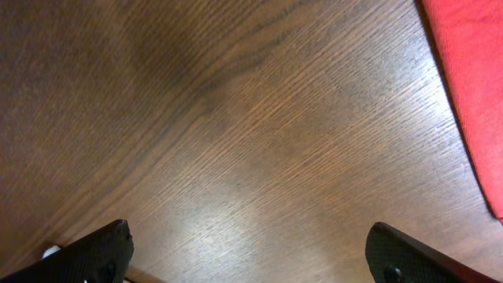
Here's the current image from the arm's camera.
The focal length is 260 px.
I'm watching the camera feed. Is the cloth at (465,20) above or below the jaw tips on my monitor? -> Above
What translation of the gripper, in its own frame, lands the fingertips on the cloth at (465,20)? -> Right: 10.6 cm, then up: 7.3 cm, then forward: 6.7 cm
